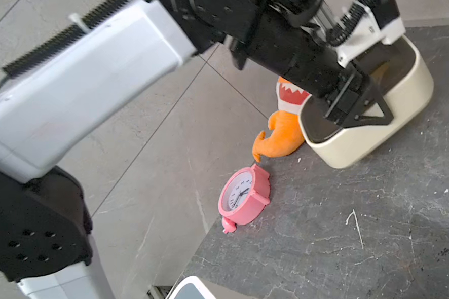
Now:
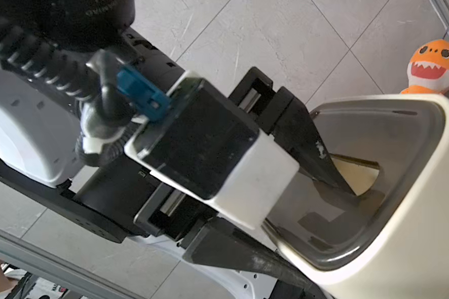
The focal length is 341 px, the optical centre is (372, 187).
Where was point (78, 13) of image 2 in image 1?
moved
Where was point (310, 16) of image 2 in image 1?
hidden
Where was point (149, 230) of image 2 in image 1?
moved
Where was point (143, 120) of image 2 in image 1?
moved
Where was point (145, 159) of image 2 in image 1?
moved
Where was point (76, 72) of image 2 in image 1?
moved
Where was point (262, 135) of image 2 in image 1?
moved
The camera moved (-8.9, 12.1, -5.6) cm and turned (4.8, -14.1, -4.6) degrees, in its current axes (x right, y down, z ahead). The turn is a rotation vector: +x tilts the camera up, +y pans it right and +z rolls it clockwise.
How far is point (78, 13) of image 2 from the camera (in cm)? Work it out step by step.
Same point in image 1: it moved, so can't triangulate
Depth ≈ 13.9 cm
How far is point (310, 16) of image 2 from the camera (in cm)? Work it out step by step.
Same point in image 1: hidden, so can't triangulate
Depth ≈ 78.9 cm
